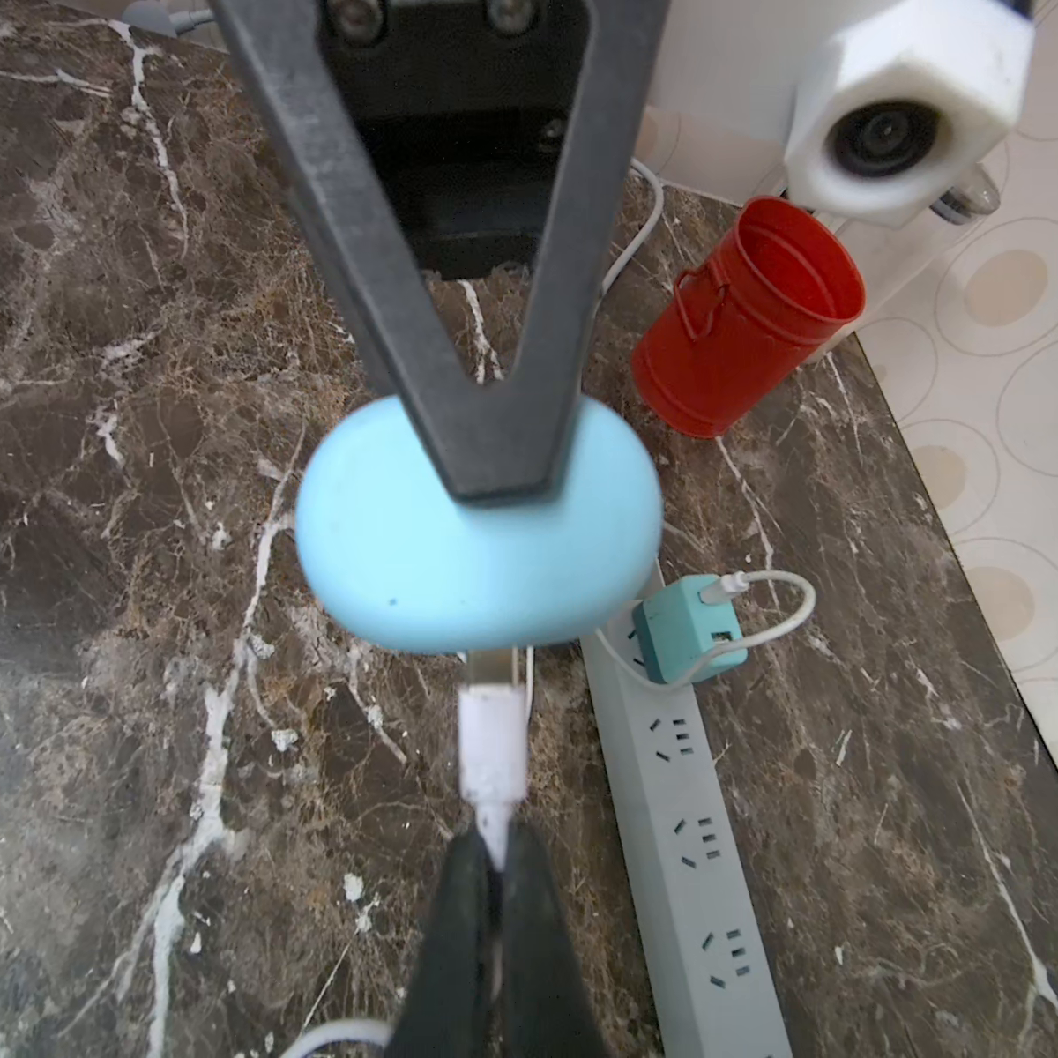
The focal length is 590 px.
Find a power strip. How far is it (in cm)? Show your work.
Pixel: (711, 979)
Opposite edges: (626, 864), (732, 836)
Span in the image = sqrt((732 - 626)^2 + (864 - 836)^2) = 110 px
Real span: about 5.0 cm
Depth = focal length * real span / span in the image = 590 * 5.0 / 110 = 26.8 cm
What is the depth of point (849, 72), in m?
0.106
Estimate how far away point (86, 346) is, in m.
0.296
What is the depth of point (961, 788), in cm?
38.1
